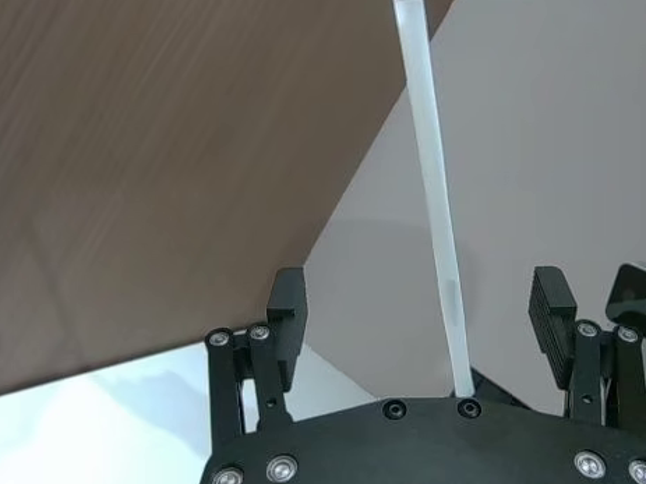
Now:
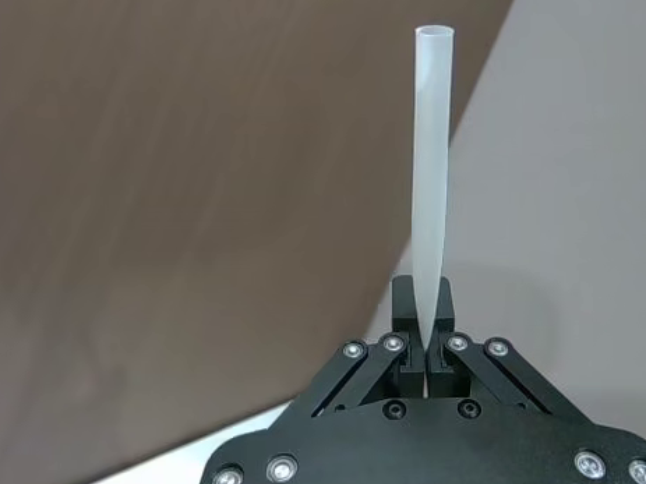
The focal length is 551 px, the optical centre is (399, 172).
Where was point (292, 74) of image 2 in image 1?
[248, 18]
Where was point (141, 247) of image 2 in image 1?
[84, 168]
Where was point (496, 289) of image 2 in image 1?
[423, 250]
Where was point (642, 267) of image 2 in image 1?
[558, 239]
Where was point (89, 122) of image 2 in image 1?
[45, 35]
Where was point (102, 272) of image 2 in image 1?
[44, 188]
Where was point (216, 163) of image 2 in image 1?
[166, 95]
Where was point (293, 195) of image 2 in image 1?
[238, 138]
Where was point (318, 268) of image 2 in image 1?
[255, 213]
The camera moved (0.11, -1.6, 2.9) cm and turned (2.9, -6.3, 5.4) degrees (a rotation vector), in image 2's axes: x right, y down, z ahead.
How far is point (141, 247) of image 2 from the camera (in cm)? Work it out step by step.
Same point in image 1: (84, 168)
Lens distortion: small
With the camera's turn undone = (84, 168) rotated by (-2.9, 6.3, -5.4) degrees = (161, 221)
Parallax in y = 221 - 247 = -26 px
Pixels from centre = 221 - 172 = 49 px
Depth = (focal length * move down - pixels from centre * move ahead) / parallax = (551 * (-1.6) - 49 * 2.9) / (-26) = (-881.6 - 142.1) / (-26) = -1023.7 / (-26) = 39.4 cm
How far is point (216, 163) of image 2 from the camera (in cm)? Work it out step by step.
Same point in image 1: (166, 95)
Lens distortion: small
With the camera's turn undone = (166, 95) rotated by (-2.9, 6.3, -5.4) degrees = (231, 144)
Parallax in y = 144 - 163 = -19 px
Pixels from centre = 144 - 172 = -28 px
Depth = (focal length * move down - pixels from centre * move ahead) / parallax = (551 * (-1.6) - (-28) * 2.9) / (-19) = (-881.6 - (-81.2)) / (-19) = -800.4 / (-19) = 42.1 cm
